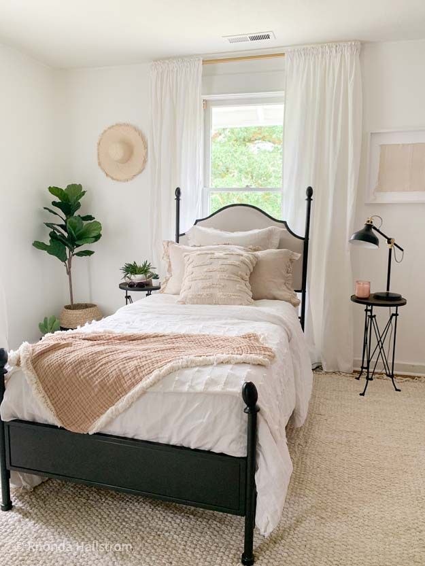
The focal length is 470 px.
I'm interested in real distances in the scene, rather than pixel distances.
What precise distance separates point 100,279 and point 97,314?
14.5 inches

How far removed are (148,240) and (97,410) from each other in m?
2.73

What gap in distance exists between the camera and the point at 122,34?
3.52 m

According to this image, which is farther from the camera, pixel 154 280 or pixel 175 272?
pixel 154 280

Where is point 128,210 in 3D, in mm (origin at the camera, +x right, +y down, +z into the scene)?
(-793, -690, 4422)

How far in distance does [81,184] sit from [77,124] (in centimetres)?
57

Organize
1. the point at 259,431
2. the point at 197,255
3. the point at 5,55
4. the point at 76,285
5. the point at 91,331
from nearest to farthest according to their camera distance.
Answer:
the point at 259,431 < the point at 91,331 < the point at 197,255 < the point at 5,55 < the point at 76,285

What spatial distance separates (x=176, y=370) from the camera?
181 cm

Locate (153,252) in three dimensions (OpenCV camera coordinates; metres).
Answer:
(-0.54, -0.28, 4.27)

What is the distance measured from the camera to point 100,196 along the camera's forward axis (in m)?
4.50

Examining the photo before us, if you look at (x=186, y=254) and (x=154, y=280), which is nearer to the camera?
(x=186, y=254)

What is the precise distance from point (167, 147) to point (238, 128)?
2.13 feet

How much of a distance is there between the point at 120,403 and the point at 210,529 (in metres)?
0.66

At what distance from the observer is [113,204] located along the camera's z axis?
446 cm

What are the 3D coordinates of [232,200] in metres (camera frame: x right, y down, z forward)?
(0.18, -0.75, 4.22)

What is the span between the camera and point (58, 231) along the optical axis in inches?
168

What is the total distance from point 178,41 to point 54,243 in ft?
6.55

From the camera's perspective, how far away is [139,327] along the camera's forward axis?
97.1 inches

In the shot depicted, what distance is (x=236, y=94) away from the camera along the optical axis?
13.1 ft

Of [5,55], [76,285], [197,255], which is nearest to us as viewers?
[197,255]

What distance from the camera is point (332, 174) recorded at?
147 inches

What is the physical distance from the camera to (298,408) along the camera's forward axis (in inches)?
100

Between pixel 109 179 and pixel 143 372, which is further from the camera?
pixel 109 179
